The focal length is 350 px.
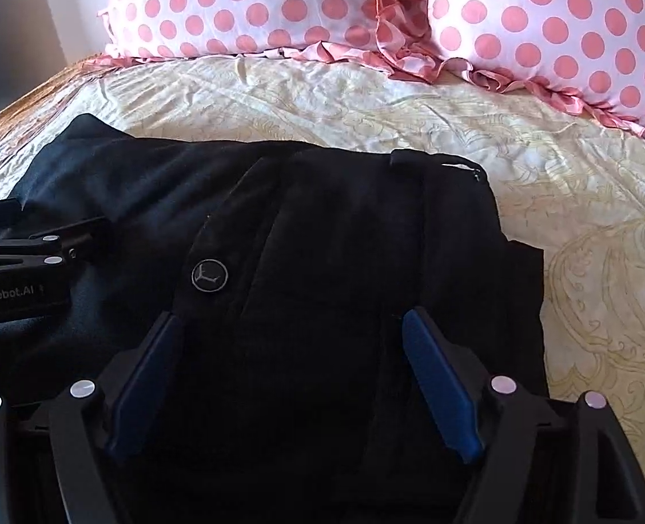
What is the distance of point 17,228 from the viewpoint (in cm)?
16.1

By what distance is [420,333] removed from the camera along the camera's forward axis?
10.2cm

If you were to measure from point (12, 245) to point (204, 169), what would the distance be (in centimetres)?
10.0

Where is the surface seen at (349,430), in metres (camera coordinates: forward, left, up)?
(0.102, -0.009, -0.053)

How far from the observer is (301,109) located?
0.278 m

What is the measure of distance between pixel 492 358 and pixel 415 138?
182mm

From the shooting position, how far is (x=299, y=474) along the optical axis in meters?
0.095

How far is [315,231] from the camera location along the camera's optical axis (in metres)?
0.141

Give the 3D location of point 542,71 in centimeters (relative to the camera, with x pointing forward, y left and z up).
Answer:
(27.9, -23.8, 19.0)

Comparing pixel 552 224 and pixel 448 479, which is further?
pixel 552 224

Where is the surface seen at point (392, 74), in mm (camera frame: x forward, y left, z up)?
(304, -71, 180)

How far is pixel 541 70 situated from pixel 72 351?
442 mm

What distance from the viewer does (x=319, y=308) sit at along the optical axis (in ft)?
0.397

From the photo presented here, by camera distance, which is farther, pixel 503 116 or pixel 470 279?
pixel 503 116

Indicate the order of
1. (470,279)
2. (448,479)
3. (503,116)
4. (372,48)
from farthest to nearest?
(372,48) > (503,116) > (470,279) > (448,479)

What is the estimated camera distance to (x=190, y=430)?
9.9 cm

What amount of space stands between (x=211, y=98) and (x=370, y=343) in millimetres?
286

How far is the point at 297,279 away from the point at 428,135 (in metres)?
0.179

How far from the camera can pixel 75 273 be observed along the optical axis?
0.445 ft

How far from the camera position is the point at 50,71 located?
60.3 cm

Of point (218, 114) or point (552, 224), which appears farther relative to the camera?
point (218, 114)

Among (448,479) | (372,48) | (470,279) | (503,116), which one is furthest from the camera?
(372,48)

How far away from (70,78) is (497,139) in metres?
0.634
